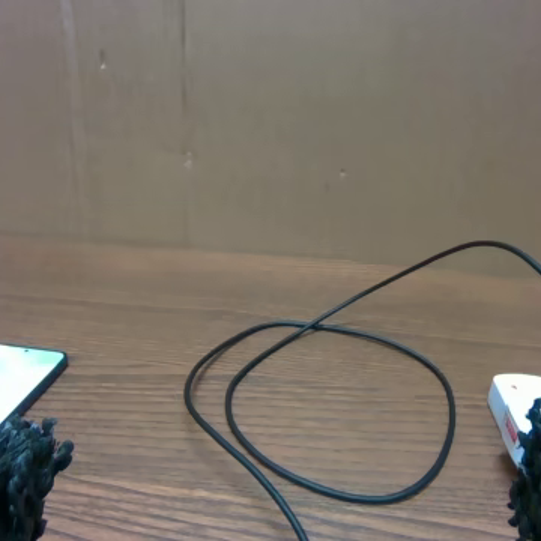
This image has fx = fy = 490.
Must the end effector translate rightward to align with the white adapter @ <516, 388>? yes
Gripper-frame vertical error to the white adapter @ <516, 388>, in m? Move the gripper 0.168 metres down.
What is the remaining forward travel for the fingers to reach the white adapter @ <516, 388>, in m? 0.231 metres from the fingertips.
